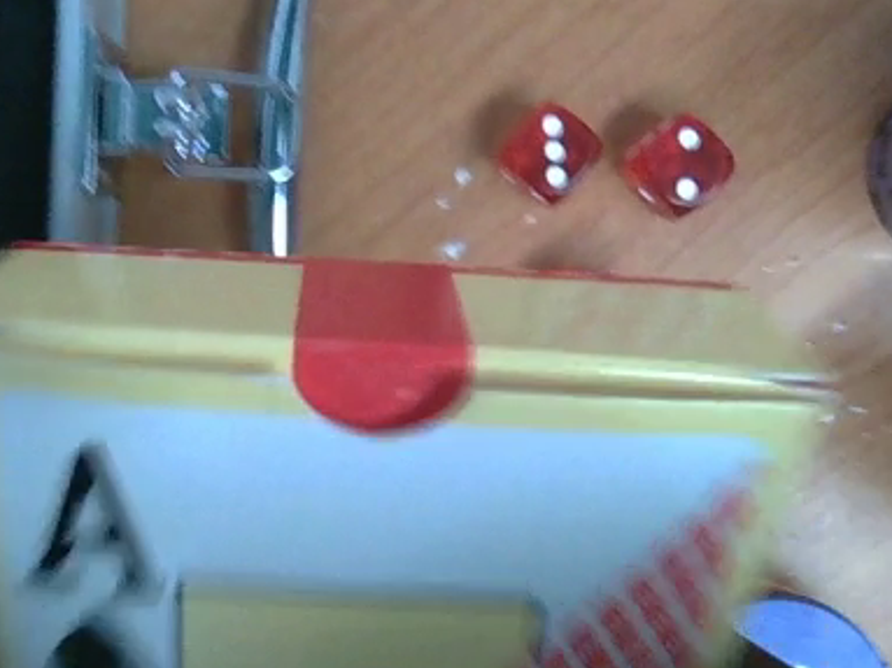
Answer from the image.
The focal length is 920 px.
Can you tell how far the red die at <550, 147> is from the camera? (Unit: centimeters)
17.5cm

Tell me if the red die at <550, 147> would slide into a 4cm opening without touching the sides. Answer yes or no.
yes

